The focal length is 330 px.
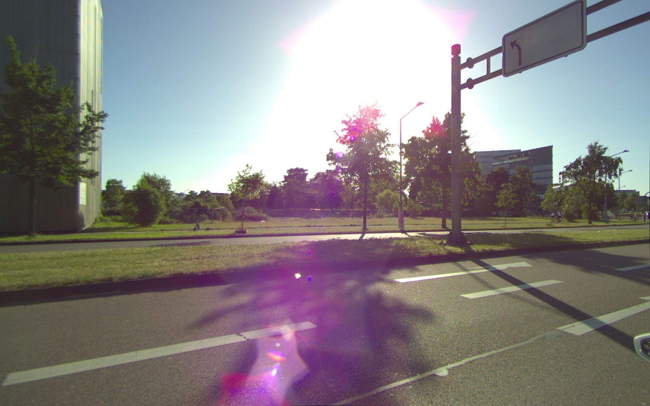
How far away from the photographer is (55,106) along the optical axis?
1654cm

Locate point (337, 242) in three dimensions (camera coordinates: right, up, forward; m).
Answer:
(0.32, -1.21, 11.32)

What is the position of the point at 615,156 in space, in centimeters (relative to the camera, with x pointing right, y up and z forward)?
(4022, 657, 4649)

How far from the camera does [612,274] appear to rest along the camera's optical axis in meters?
7.67

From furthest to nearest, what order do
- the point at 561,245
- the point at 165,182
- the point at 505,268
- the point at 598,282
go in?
1. the point at 165,182
2. the point at 561,245
3. the point at 505,268
4. the point at 598,282

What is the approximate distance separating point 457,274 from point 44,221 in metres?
26.6

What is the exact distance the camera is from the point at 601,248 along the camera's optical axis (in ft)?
41.8

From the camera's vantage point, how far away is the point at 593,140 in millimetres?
46511

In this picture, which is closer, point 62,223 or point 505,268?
point 505,268

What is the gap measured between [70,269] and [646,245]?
1978cm

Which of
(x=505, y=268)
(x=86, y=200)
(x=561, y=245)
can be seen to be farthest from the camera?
(x=86, y=200)

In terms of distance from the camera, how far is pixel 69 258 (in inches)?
293

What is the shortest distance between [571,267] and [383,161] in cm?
1850

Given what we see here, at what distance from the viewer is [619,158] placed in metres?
46.2

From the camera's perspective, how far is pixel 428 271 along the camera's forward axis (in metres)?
7.72

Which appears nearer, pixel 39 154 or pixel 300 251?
pixel 300 251

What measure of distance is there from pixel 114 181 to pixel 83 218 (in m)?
24.1

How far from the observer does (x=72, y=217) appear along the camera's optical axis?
914 inches

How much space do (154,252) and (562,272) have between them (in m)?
10.0

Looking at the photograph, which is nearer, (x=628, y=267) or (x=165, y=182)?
(x=628, y=267)

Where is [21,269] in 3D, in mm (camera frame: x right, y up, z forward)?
(-5611, -1135, 6103)

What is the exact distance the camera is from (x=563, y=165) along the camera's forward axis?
1834 inches

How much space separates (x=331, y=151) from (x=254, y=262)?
66.3 feet
